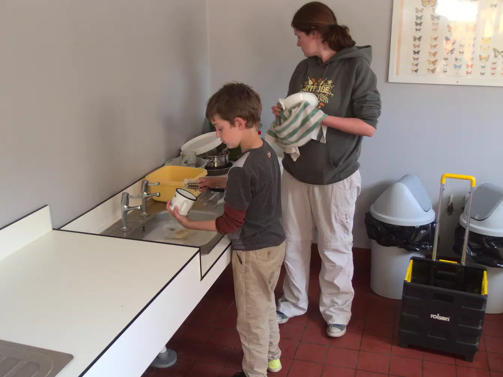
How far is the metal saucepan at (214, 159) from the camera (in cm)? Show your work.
Edges: (199, 157), (228, 157)
Physical size ≈ 15.6 cm
Apparent size = 228 − 199 = 29 px
Focal length ≈ 470 px
Depth = focal length × physical size ÷ apparent size = 470 × 15.6 ÷ 29 = 252.8 cm
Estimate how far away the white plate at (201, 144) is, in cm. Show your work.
Edges: (181, 151), (216, 135)
Physical size ≈ 20.2 cm
Apparent size = √((216 − 181)² + (151 − 135)²) = 38 px
Depth = focal length × physical size ÷ apparent size = 470 × 20.2 ÷ 38 = 249.8 cm
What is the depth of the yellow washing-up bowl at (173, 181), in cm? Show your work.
Edges: (156, 200), (203, 168)
Physical size ≈ 27.3 cm
Apparent size = √((203 − 156)² + (200 − 168)²) = 57 px
Depth = focal length × physical size ÷ apparent size = 470 × 27.3 ÷ 57 = 225.1 cm
